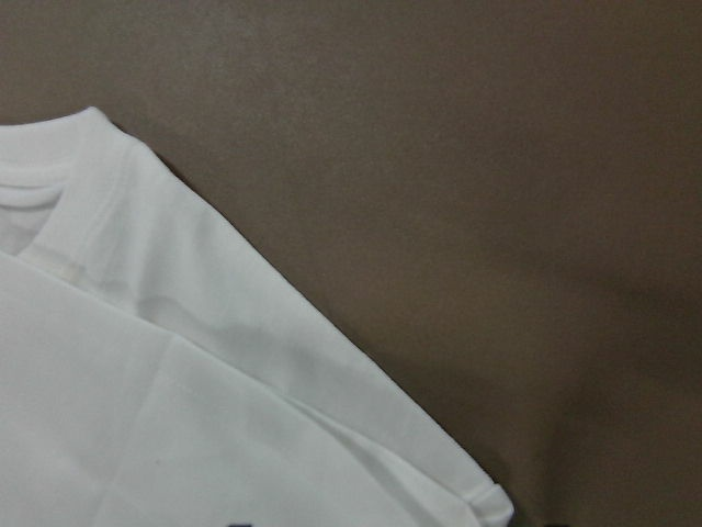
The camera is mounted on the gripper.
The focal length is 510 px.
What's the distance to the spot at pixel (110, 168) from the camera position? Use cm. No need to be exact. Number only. 20
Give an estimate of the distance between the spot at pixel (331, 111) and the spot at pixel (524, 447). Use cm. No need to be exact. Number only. 13
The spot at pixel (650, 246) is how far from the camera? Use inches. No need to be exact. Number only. 6
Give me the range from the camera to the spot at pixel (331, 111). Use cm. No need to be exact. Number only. 18
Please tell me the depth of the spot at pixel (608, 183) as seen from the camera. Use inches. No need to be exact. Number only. 6
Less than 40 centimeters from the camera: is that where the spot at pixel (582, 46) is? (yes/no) yes
